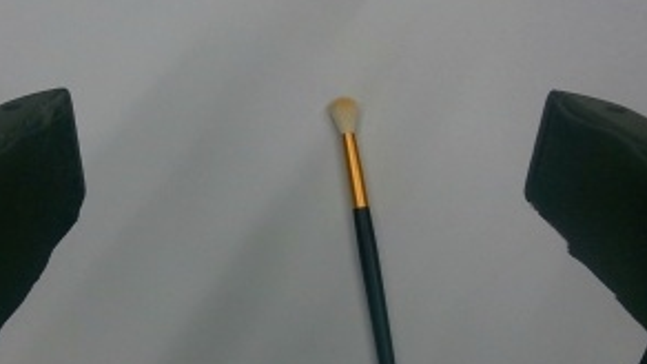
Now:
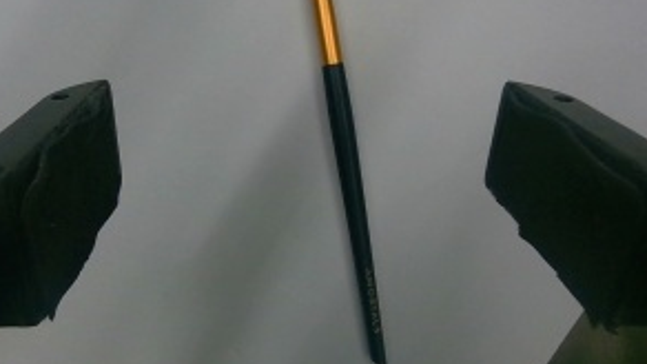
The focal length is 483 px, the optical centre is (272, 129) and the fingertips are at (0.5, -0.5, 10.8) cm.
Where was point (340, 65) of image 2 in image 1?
[366, 207]
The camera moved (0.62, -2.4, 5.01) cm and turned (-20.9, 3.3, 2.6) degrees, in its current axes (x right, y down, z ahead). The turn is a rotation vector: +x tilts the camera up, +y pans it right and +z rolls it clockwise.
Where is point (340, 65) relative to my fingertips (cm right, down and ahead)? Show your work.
Same point in image 1: (366, 207)
Lens distortion: small
Corrected for the turn = (366, 207) rotated by (20.9, -3.3, -2.6) degrees = (337, 25)
Disparity in y = 25 - 65 = -40 px
Pixels from centre = 25 - 129 = -104 px
Depth = (focal length * move down - pixels from centre * move ahead) / disparity = (483 * (-2.4) - (-104) * 5.01) / (-40) = (-1159.2 - (-521.04)) / (-40) = -638.16 / (-40) = 16.0 cm
Right of the camera = (x - centre x) * depth / focal length = (340 - 272) * 16.0 / 483 = 2.3 cm
Down from the camera = (y - centre y) * depth / focal length = (65 - 129) * 16.0 / 483 = -2.1 cm
Offset = (right, down, depth) - fingertips = (2.3, -2.1, 16.0) - (0.5, -0.5, 10.8) = (1.8, -1.6, 5.2) cm
Between the fingers? no
